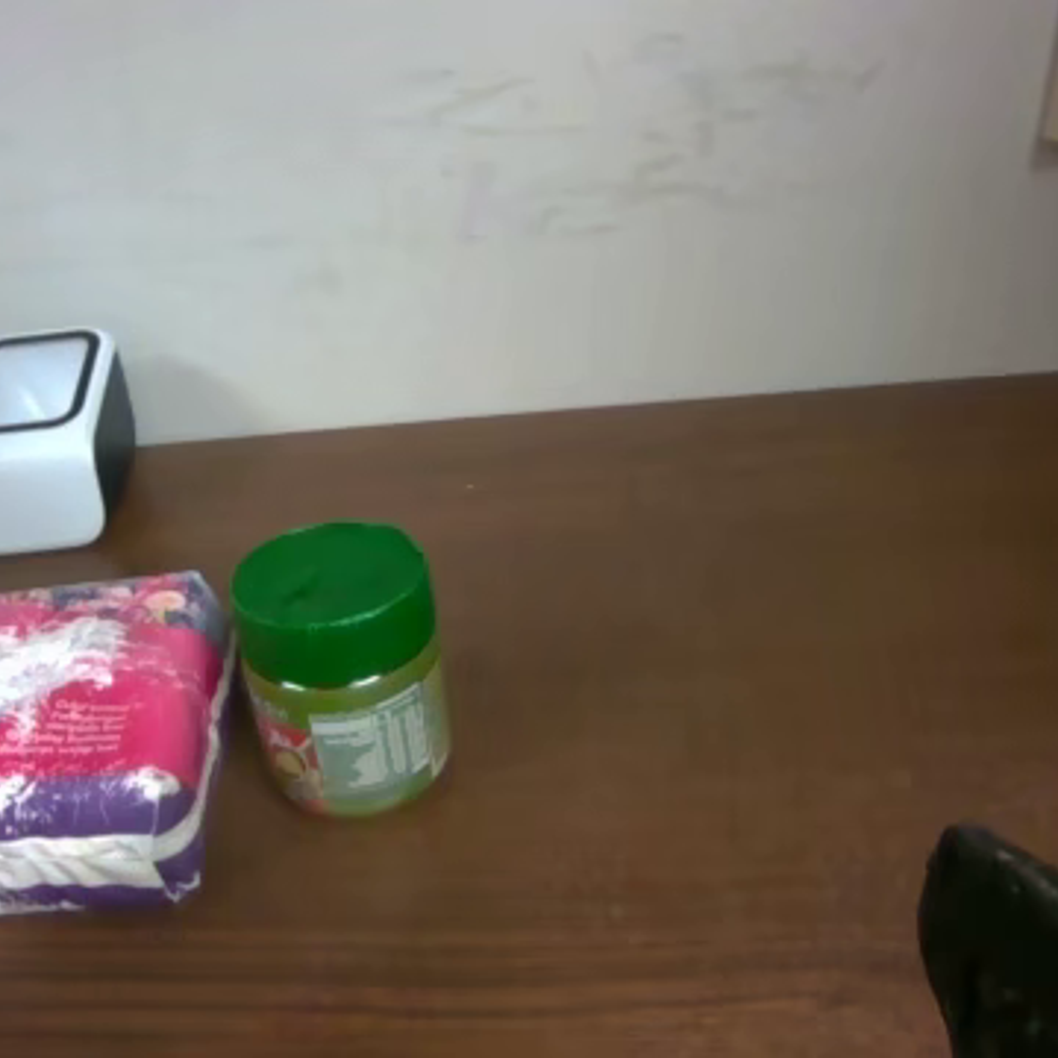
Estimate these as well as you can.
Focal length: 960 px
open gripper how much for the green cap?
Approximately 6.4 centimetres
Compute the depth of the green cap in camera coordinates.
Approximately 30.5 centimetres
